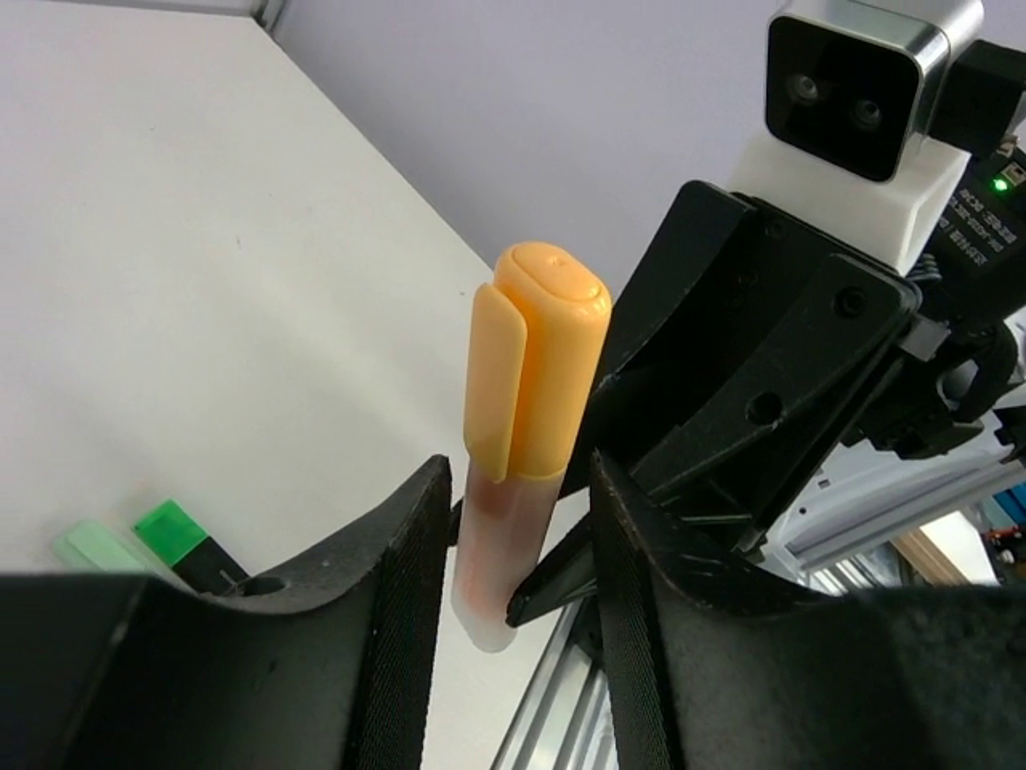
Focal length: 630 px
the orange pen measured width - 0.02 m
